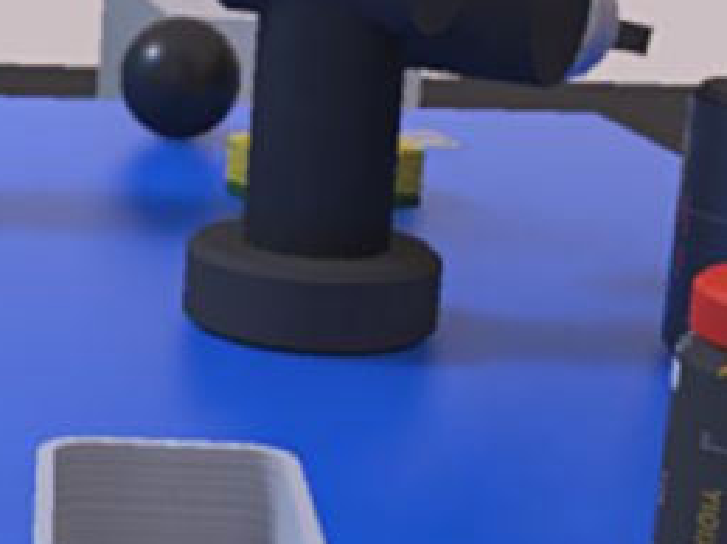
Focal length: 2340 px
### Which of these is closer to the viewer: the spot at (x=383, y=329) or the ball seen at (x=181, y=77)?
Options: the ball seen at (x=181, y=77) | the spot at (x=383, y=329)
the spot at (x=383, y=329)

### Is the spot at (x=374, y=295) farther from the camera than the spot at (x=228, y=71), or is it the other way around?
Options: the spot at (x=374, y=295) | the spot at (x=228, y=71)
the spot at (x=228, y=71)

### Does the camera see the spot at (x=444, y=522) at a greater distance than the spot at (x=422, y=200)?
Options: No | Yes
No

